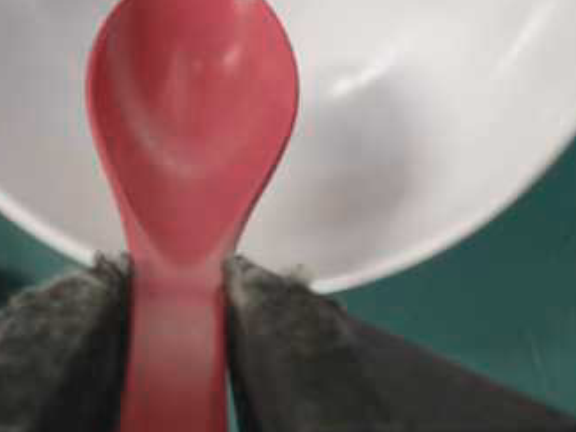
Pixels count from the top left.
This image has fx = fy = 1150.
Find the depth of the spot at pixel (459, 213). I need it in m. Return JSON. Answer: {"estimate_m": 0.218}
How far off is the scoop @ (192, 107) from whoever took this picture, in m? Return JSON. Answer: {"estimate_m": 0.183}
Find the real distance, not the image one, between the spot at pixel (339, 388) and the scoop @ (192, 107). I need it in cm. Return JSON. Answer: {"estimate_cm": 9.5}
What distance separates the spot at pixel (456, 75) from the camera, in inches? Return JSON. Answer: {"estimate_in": 9.8}
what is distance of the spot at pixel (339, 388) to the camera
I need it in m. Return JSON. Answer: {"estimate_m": 0.096}
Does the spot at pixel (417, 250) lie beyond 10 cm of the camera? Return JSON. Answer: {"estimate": true}
